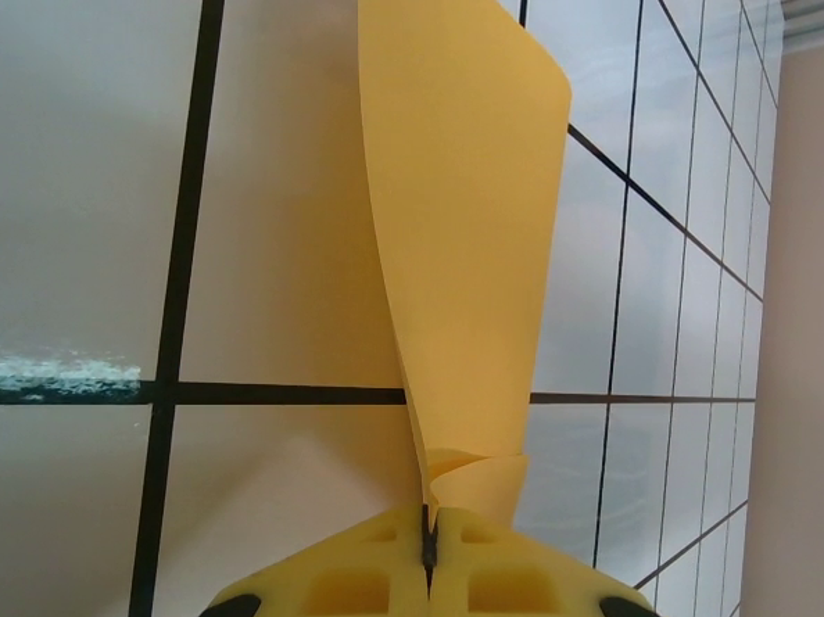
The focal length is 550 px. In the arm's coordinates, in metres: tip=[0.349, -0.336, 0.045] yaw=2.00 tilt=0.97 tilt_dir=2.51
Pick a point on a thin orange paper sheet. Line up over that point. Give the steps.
Thin orange paper sheet: at (466, 100)
Where the gripper would land: (298, 493)
Gap right in the image ≈ 0.043 m
Gap up in the image ≈ 0.091 m
Image right, in the arm's axes = (cos(yaw), sin(yaw)) = (cos(2.00), sin(2.00)) = (-0.416, 0.909)
Image up, in the arm's axes = (-sin(yaw), cos(yaw)) = (-0.909, -0.416)
Move = gap right * image right + gap up * image up = 0.043 * (-0.416, 0.909) + 0.091 * (-0.909, -0.416) = (-0.101, 0.001) m
Goal = tip + move = (0.349, -0.336) + (-0.101, 0.001) = (0.248, -0.335) m
Distance to move = sqrt((-0.101)^2 + 0.001^2) = 0.101 m
Lined up before moving (within 0.02 m)? 0.101 >= 0.02, so no
